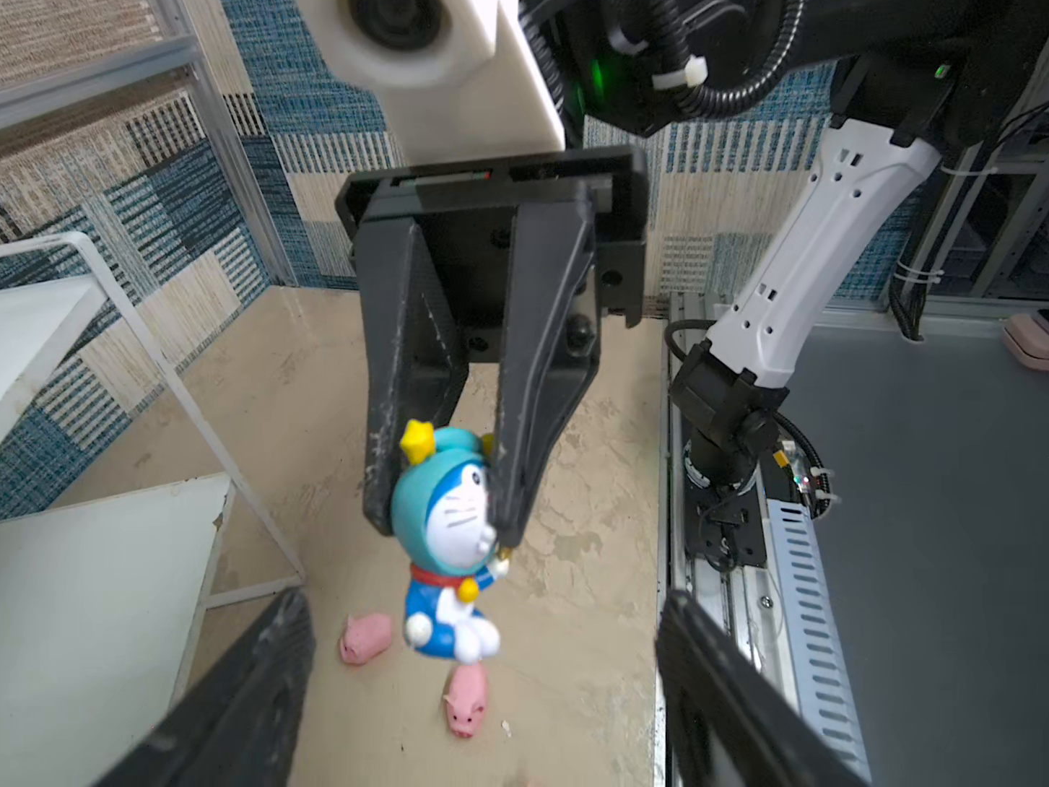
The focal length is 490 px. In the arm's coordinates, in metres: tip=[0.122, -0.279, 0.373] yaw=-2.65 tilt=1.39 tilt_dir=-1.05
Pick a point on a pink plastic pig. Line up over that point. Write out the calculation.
Pink plastic pig: at (367, 637)
Going straight down, the gripper lands: below the image
Gap right in the image ≈ -0.150 m
Gap up in the image ≈ 0.144 m
Image right, in the arm's axes = (cos(yaw), sin(yaw)) = (cos(-2.65), sin(-2.65)) = (-0.882, -0.472)
Image up, in the arm's axes = (-sin(yaw), cos(yaw)) = (0.472, -0.882)
Move = gap right · image right + gap up · image up = -0.150 · (-0.882, -0.472) + 0.144 · (0.472, -0.882) = (0.200, -0.056) m
Goal = tip + move = (0.122, -0.279) + (0.200, -0.056) = (0.322, -0.335) m
Distance to move = √(0.200² + (-0.056)²) = 0.208 m
Lined up to begin with (within 0.02 m)? 0.208 ≥ 0.02, so no
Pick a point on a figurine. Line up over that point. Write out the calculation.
Figurine: at (443, 529)
Going straight down, the gripper lands: below the image
Gap right in the image ≈ -0.010 m
Gap up in the image ≈ 0.018 m
Image right, in the arm's axes = (cos(yaw), sin(yaw)) = (cos(-2.65), sin(-2.65)) = (-0.882, -0.472)
Image up, in the arm's axes = (-sin(yaw), cos(yaw)) = (0.472, -0.882)
Move = gap right · image right + gap up · image up = -0.010 · (-0.882, -0.472) + 0.018 · (0.472, -0.882) = (0.017, -0.011) m
Goal = tip + move = (0.122, -0.279) + (0.017, -0.011) = (0.139, -0.290) m
Distance to move = √(0.017² + (-0.011)²) = 0.02025 m
Lined up to begin with (within 0.02 m)? 0.02025 ≥ 0.02, so no
